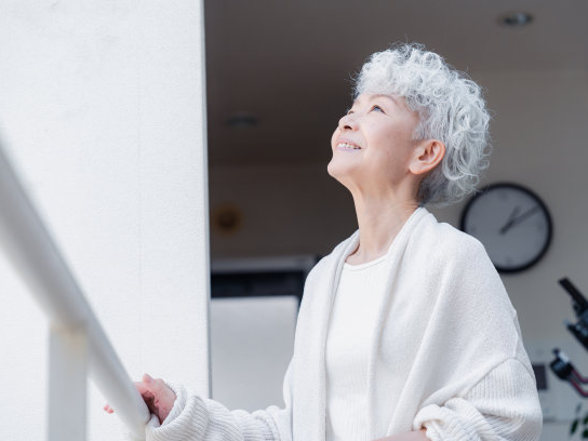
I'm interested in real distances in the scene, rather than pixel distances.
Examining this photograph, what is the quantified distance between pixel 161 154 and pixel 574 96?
299cm

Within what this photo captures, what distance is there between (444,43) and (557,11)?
0.50 m

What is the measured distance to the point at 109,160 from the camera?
188cm

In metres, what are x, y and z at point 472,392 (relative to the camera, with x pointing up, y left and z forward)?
(-0.25, -0.26, 1.33)

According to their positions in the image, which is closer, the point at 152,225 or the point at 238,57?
the point at 152,225

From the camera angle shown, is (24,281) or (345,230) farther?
(345,230)

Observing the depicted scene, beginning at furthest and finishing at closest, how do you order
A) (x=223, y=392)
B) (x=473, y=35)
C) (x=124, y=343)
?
(x=223, y=392)
(x=473, y=35)
(x=124, y=343)

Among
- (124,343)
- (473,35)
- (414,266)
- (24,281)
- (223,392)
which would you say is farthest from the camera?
(223,392)

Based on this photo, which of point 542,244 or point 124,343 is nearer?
point 124,343

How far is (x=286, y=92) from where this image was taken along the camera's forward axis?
14.7ft

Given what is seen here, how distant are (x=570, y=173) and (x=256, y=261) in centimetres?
230

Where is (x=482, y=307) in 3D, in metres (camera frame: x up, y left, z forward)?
(-0.13, -0.29, 1.37)

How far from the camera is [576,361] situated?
414 cm

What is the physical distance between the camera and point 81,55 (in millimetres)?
1921

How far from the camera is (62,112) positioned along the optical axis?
189 cm

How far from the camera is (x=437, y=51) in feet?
13.3

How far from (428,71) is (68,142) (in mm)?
766

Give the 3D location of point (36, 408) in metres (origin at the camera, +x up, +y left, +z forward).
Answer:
(-0.37, 0.50, 1.76)

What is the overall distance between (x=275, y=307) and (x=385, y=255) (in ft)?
15.0

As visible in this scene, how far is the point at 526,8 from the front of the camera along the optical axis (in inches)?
144

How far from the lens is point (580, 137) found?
4.32m

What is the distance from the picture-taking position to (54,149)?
6.16 feet

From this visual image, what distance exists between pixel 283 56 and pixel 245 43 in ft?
0.74
